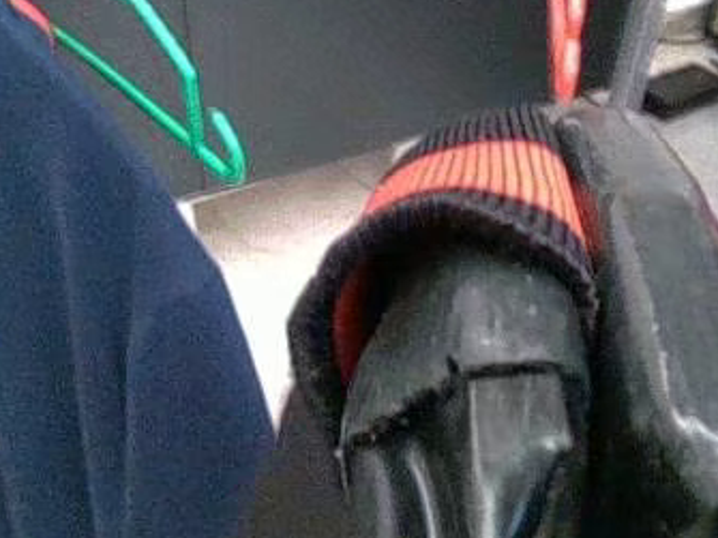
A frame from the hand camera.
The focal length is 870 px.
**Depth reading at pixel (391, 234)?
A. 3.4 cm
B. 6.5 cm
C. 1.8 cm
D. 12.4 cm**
B

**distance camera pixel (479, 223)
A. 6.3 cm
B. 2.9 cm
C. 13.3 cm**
A

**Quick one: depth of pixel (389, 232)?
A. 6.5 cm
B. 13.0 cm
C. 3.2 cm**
A

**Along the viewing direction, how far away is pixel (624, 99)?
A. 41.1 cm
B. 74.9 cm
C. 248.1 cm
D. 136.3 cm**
B

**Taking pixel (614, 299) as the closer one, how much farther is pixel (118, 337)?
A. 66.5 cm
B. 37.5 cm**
B

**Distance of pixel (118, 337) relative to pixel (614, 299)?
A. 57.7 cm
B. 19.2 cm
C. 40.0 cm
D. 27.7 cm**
C

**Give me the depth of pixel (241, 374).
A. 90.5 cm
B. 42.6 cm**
B

